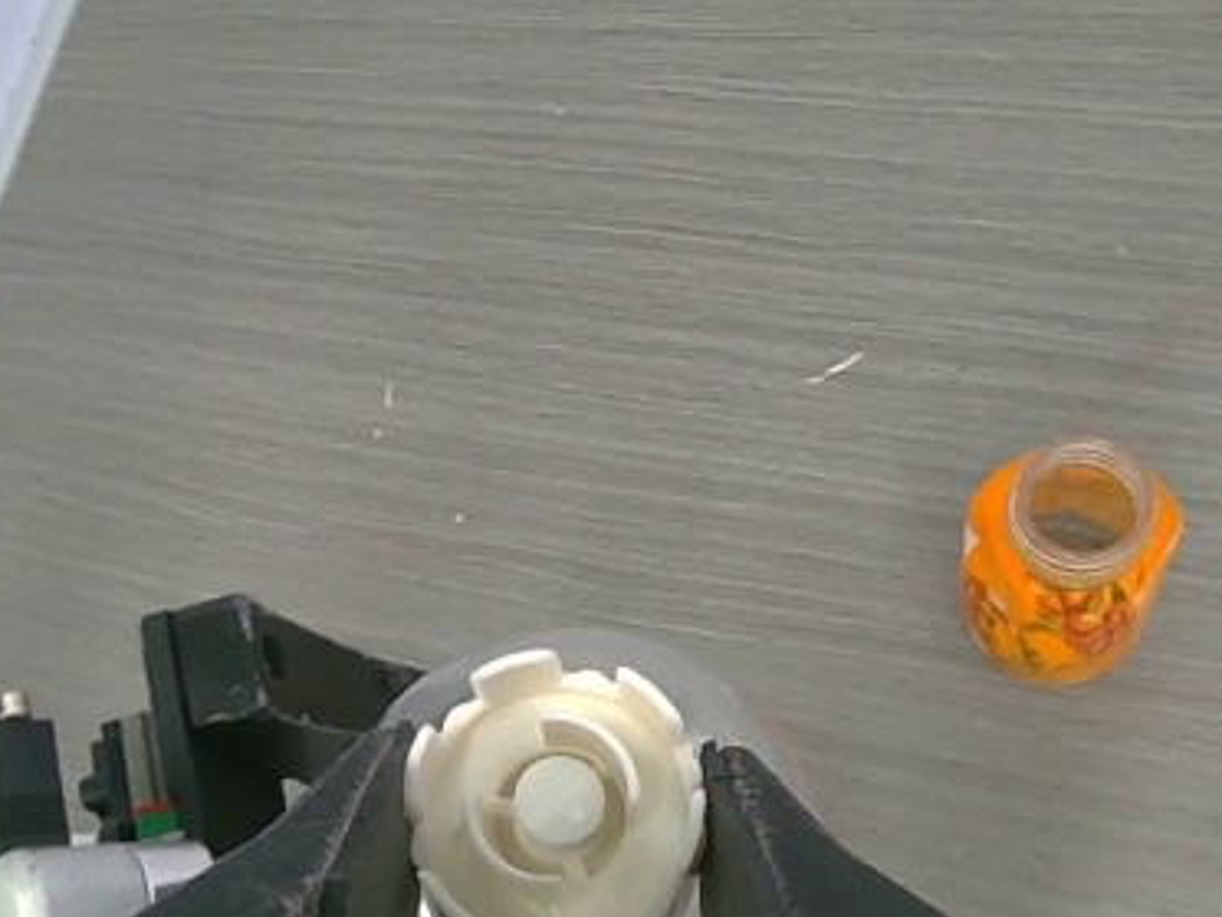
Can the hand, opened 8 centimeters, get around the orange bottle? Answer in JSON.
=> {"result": true}
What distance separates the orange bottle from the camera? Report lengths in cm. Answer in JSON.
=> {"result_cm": 36.2}
